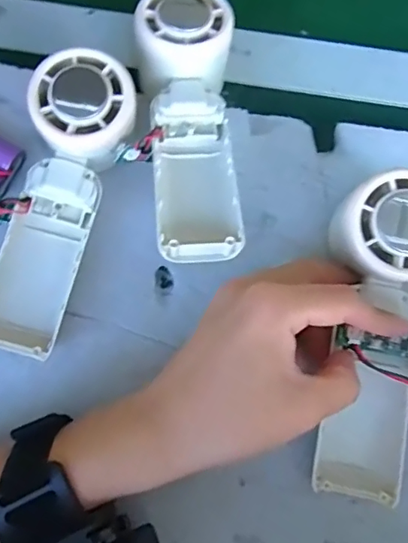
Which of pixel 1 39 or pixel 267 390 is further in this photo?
pixel 1 39

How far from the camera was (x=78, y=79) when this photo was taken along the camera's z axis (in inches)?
10.98

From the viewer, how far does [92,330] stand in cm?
30.5

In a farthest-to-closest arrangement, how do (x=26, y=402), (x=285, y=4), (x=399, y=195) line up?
(x=285, y=4)
(x=26, y=402)
(x=399, y=195)

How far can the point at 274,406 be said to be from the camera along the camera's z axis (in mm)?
242

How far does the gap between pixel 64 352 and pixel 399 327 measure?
17.6 cm

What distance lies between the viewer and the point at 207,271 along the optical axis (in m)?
0.320

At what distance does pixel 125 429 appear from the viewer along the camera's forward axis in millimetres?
245

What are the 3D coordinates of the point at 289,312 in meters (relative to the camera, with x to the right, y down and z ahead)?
(0.038, 0.018, 0.242)

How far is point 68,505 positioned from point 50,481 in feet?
0.054

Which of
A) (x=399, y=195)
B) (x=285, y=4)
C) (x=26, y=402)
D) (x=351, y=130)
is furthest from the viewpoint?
(x=285, y=4)

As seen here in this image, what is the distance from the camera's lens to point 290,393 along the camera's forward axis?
0.244 m

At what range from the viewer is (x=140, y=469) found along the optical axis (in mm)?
234

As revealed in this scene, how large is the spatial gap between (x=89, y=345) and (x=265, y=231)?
0.121 metres

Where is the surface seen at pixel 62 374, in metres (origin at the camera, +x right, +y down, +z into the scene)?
(-0.078, 0.056, 0.300)

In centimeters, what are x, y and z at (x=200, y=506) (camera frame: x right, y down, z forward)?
(-0.2, 12.1, 28.9)

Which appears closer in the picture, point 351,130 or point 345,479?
point 345,479

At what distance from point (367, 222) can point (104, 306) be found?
14.9cm

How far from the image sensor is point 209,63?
30.2 centimetres

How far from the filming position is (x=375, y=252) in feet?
0.878

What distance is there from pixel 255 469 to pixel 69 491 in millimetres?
103

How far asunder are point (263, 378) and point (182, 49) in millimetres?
185

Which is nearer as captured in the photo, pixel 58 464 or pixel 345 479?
pixel 58 464
